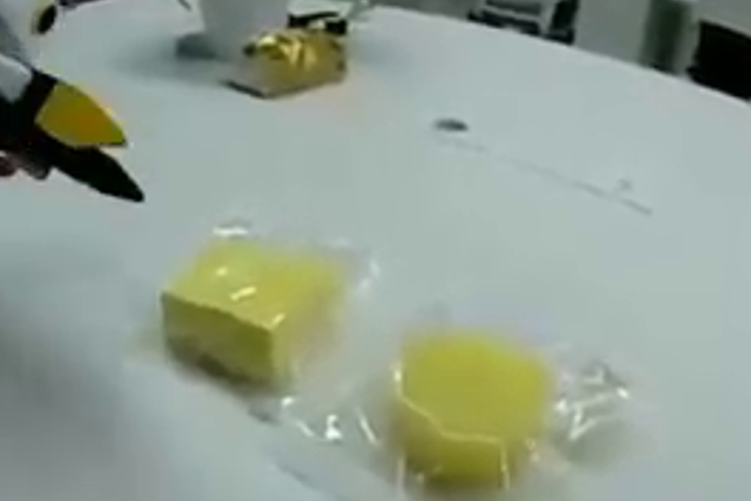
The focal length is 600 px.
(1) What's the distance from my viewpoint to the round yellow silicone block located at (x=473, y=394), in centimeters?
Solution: Roughly 28.3cm.
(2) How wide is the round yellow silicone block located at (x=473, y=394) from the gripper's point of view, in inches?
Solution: Roughly 2.9in.
